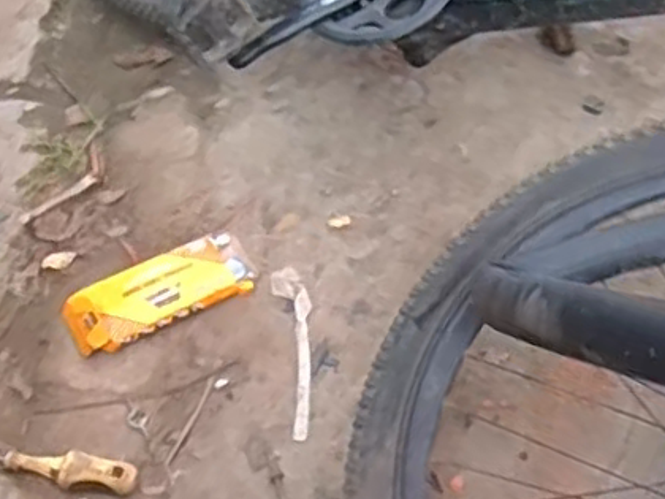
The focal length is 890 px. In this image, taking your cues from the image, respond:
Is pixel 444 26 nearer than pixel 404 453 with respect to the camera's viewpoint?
No

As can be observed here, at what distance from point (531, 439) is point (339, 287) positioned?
24.6 centimetres

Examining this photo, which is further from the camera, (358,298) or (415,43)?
(415,43)

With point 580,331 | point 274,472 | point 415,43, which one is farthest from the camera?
point 415,43

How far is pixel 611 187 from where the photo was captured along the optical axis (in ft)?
2.460

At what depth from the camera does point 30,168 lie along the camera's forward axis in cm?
104.8

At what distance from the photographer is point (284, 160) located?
3.391ft

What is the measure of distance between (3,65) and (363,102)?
0.493m

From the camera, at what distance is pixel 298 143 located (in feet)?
3.443

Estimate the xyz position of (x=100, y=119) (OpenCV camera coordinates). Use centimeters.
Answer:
(-28.5, -16.0, 110.4)

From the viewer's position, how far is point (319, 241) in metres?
0.953

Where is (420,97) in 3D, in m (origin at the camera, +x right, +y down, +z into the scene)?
(0.107, -0.185, 1.084)

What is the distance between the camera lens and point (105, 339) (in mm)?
874

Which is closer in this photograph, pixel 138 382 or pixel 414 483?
pixel 414 483

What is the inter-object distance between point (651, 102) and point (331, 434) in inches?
21.72

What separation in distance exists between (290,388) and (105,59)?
58.5cm

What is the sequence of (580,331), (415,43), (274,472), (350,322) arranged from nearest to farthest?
(580,331) → (274,472) → (350,322) → (415,43)

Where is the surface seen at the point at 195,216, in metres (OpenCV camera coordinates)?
(-0.150, -0.037, 0.985)

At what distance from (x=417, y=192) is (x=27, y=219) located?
1.410ft

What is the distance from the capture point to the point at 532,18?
36.09 inches

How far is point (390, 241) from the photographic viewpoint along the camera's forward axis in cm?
94.1

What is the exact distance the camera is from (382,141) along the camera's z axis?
41.04 inches

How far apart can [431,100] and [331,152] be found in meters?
0.145
